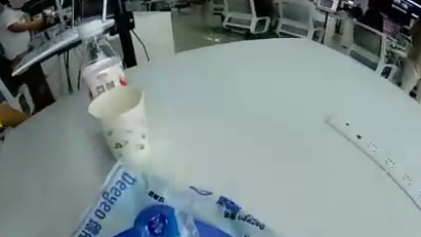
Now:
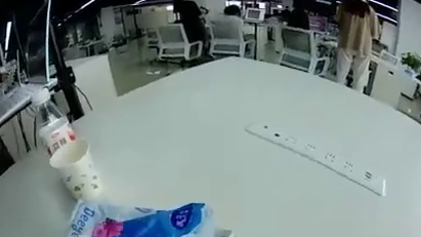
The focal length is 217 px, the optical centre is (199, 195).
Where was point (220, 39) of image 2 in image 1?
[289, 20]
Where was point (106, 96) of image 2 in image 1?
[165, 51]
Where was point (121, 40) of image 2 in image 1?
[185, 2]
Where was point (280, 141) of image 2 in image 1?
[360, 144]
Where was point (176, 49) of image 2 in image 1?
[242, 20]
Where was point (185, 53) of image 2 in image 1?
[251, 26]
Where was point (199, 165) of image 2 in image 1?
[273, 149]
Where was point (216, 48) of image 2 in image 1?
[283, 28]
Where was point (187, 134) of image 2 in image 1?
[261, 108]
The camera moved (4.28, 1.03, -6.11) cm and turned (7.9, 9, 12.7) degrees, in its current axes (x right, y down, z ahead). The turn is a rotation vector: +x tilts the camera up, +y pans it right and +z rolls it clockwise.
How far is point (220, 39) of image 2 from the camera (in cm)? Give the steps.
Same point in image 1: (289, 20)
Lens distortion: too large to triangulate
Depth ≈ 238.4 cm
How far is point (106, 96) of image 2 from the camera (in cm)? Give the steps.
Same point in image 1: (165, 51)
Lens distortion: too large to triangulate
Depth ≈ 176.3 cm
